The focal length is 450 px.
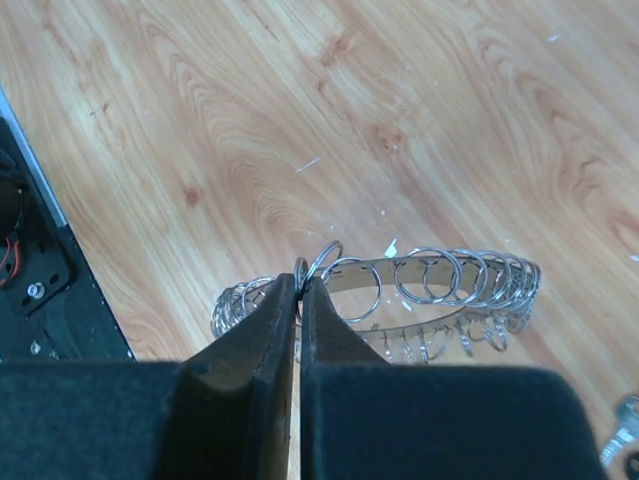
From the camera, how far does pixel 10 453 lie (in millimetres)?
30

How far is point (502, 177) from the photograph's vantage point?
0.317 meters

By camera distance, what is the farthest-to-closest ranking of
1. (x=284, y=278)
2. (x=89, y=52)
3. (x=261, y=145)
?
(x=89, y=52), (x=261, y=145), (x=284, y=278)

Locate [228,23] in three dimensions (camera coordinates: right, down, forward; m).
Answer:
(-0.081, -0.191, 0.390)

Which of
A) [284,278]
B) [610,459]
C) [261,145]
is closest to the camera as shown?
[284,278]

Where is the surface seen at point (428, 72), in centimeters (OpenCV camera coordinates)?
(8.3, -12.8, 33.9)

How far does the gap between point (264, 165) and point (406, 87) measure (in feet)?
0.419

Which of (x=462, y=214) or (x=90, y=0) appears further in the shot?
(x=90, y=0)

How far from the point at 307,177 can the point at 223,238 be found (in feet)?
0.280

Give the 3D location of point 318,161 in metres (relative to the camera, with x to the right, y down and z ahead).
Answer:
(-0.001, -0.062, 0.354)

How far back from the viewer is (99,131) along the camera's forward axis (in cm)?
41.3

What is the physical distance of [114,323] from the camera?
0.388 metres

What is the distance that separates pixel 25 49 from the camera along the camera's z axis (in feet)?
1.476

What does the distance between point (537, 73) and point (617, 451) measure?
10.08 inches

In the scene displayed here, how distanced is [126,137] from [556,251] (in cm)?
36.5

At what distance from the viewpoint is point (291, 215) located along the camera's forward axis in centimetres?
35.5

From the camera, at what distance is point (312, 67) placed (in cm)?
36.4

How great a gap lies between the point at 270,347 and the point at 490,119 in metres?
0.291

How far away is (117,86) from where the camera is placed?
16.30 inches

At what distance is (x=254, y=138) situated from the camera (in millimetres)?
371

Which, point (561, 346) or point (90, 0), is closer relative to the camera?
point (561, 346)

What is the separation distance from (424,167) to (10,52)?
0.438 meters

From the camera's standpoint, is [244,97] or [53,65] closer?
[244,97]
